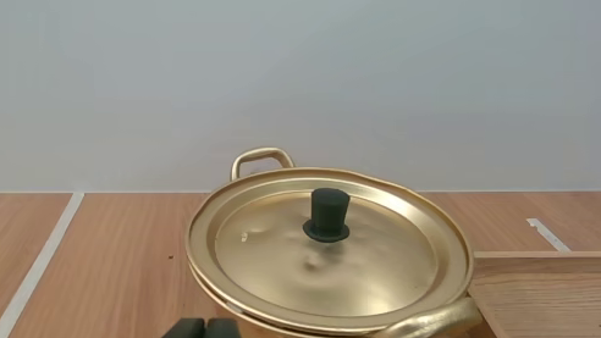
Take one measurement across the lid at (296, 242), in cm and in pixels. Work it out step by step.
True span: about 16.5 cm
Edge pixels: (197, 213), (464, 293)
Apparent span = sqrt((464 - 197)^2 + (293 - 213)^2) = 279 px
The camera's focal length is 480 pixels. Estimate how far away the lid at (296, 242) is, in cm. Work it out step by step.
Depth = focal length * true span / apparent span = 480 * 16.5 / 279 = 28.4 cm
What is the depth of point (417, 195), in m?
0.329
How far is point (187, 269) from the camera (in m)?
0.381
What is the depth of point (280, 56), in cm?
42.7
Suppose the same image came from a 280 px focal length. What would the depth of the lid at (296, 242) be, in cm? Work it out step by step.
Depth = focal length * true span / apparent span = 280 * 16.5 / 279 = 16.6 cm
